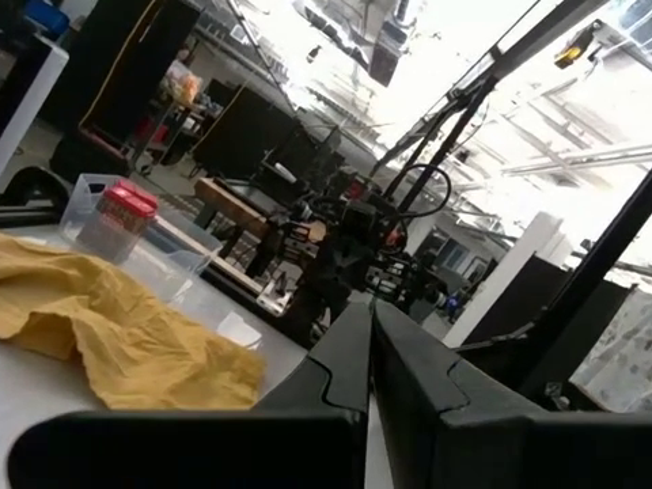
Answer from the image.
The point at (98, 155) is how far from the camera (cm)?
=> 340.1 centimeters or so.
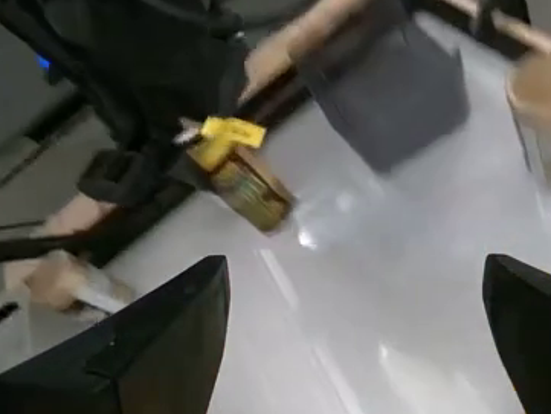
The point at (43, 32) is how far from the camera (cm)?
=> 30.1 centimeters or so.
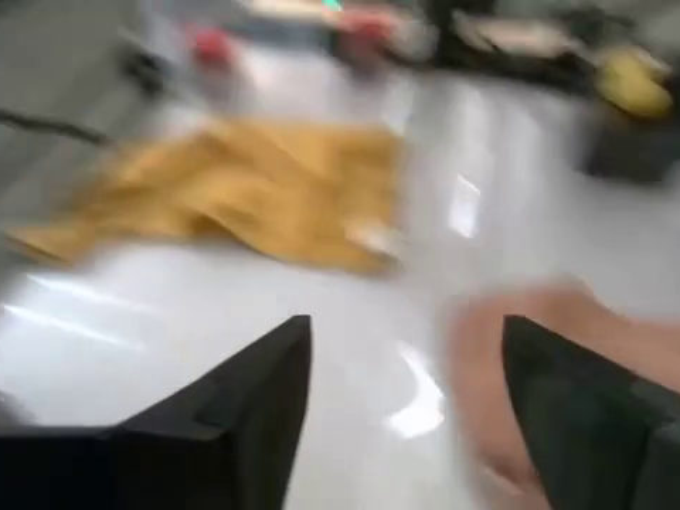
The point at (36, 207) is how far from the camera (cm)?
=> 52.3 centimeters or so.
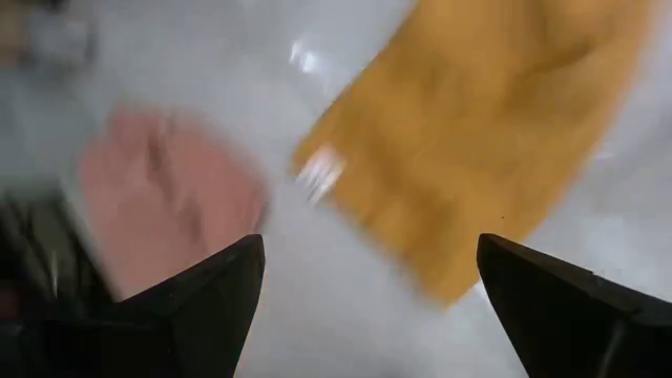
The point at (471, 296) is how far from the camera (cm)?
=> 32.4 centimeters or so.
